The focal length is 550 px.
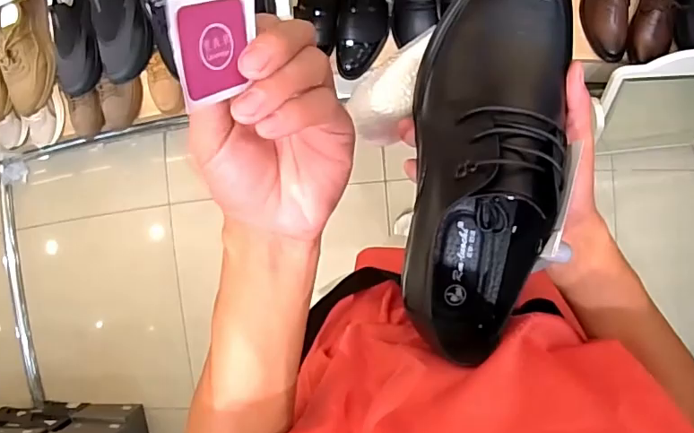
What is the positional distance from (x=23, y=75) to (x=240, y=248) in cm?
94.0

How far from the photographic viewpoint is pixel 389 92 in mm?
379

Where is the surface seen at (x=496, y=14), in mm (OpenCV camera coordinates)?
(97, -137, 342)

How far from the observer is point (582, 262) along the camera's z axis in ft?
1.197

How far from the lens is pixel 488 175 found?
0.299 metres

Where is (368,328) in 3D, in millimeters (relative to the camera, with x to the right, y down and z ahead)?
(16, 85, 409)

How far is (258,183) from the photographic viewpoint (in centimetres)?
27.4

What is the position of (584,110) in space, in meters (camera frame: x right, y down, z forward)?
(0.155, -0.075, 0.337)

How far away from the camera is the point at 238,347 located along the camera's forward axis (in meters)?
0.323

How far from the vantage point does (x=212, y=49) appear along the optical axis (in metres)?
0.217

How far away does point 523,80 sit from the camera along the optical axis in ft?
1.099

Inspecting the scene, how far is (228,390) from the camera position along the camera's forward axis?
0.330 metres

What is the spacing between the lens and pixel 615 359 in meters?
0.318
